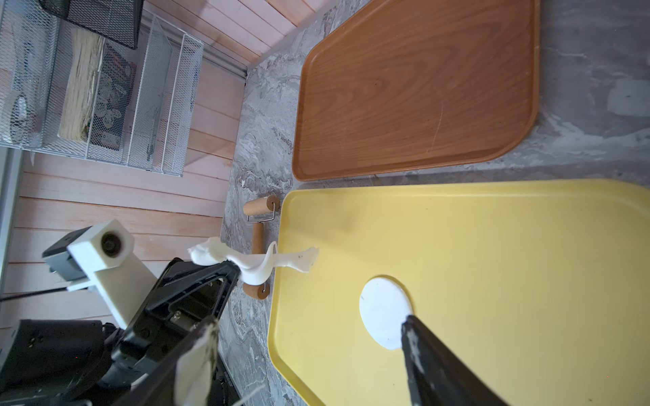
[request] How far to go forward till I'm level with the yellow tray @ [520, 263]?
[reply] Approx. 2.8 in.
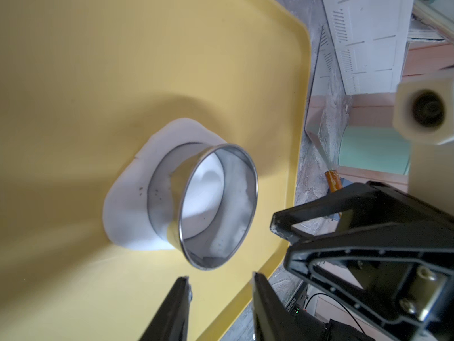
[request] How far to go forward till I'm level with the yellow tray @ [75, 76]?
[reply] Approx. 0.9 in.
